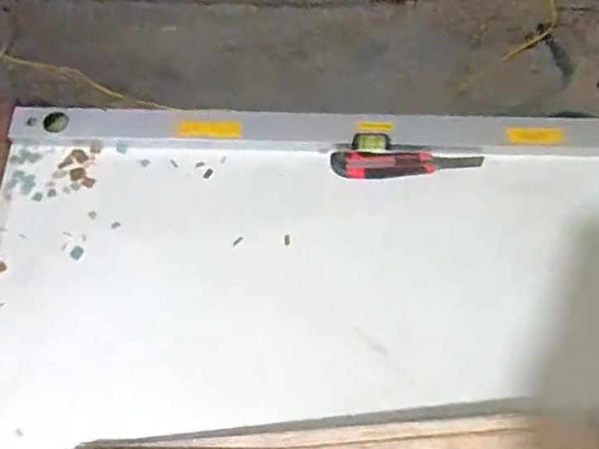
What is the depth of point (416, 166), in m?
0.839
